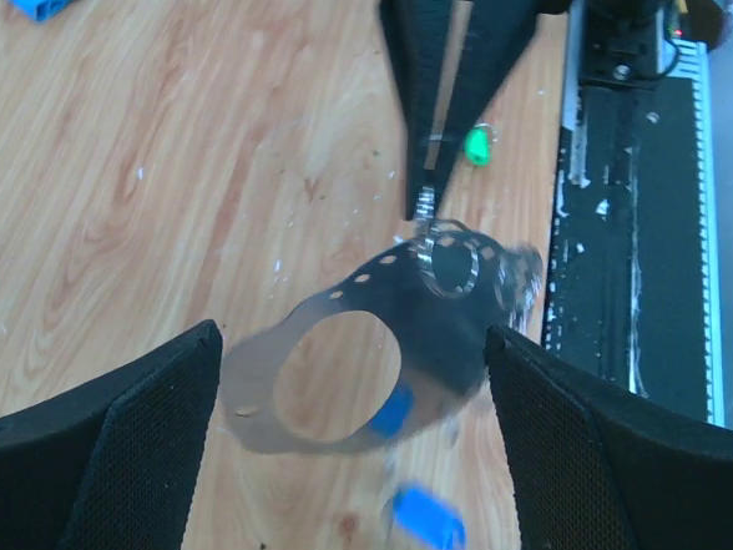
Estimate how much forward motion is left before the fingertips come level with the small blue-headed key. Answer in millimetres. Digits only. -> 19
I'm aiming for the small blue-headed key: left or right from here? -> right
